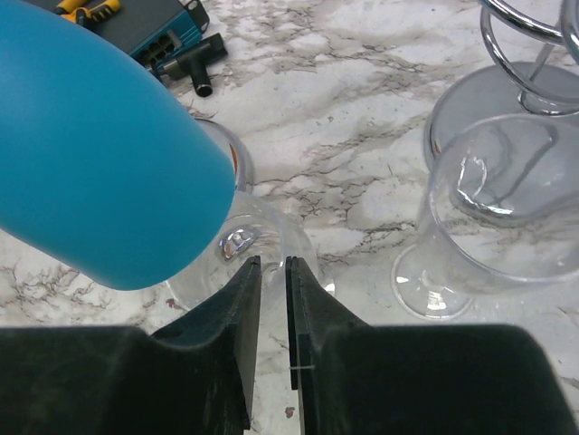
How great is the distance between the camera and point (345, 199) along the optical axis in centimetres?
33.7

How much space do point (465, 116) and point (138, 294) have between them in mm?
358

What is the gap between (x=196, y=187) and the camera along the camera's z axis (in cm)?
15.0

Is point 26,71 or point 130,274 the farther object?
point 130,274

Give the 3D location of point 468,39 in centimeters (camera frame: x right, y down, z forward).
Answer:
(17.7, -18.2, 35.3)

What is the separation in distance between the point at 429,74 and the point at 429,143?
0.08 meters

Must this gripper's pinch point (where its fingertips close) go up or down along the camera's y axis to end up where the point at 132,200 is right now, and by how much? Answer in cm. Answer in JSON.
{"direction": "up", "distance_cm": 2.7}

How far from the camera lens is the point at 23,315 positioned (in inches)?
15.32

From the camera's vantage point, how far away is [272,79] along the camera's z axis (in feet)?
1.30

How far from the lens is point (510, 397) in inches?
1.19

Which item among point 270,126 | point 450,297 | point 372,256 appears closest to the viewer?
point 450,297

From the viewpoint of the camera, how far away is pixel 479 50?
34.7 centimetres

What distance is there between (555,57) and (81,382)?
43.0cm

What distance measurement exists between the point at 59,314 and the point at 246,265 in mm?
347

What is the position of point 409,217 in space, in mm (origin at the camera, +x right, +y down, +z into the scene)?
(105, -2, 318)

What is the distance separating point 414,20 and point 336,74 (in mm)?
101

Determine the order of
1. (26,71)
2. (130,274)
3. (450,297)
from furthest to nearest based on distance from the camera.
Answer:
(450,297) → (130,274) → (26,71)

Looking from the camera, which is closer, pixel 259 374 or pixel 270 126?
pixel 259 374

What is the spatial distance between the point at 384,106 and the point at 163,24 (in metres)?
0.27

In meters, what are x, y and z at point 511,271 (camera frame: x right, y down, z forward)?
(0.179, 0.042, 0.286)

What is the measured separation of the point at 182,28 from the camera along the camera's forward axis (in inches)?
16.33

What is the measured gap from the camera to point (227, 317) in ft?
0.28

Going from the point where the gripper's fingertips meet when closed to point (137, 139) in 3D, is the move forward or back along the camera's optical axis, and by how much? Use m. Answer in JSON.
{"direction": "back", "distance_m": 0.023}

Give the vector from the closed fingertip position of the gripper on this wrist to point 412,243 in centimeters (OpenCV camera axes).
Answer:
(11.1, 0.1, 16.3)

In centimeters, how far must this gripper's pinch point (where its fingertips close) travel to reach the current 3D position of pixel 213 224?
3.8

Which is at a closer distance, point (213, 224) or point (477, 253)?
point (213, 224)

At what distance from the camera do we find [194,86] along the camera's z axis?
0.41 m
